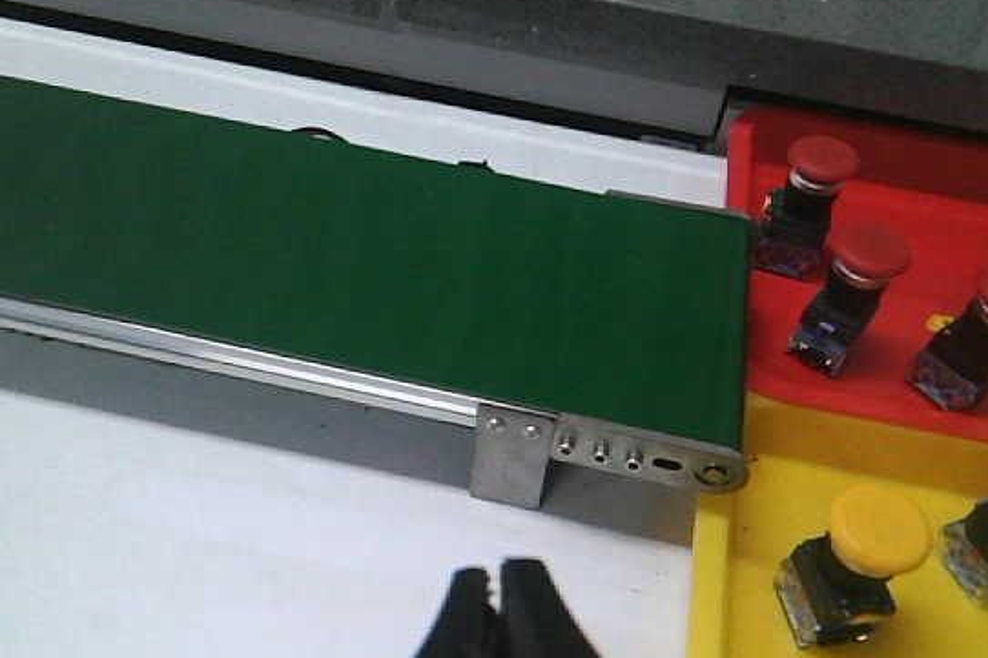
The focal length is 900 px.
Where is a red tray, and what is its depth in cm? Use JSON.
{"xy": [972, 205], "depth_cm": 58.7}
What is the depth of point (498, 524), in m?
0.415
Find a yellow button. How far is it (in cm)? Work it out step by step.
Location: (879, 529)
Edge pixels: (830, 530), (930, 530)
Apparent size = 930 − 830 = 100 px
Physical size ≈ 3.6 cm
Depth = focal length × physical size / apparent size = 900 × 3.6 / 100 = 32.4 cm
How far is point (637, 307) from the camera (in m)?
0.411
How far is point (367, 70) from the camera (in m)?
0.632
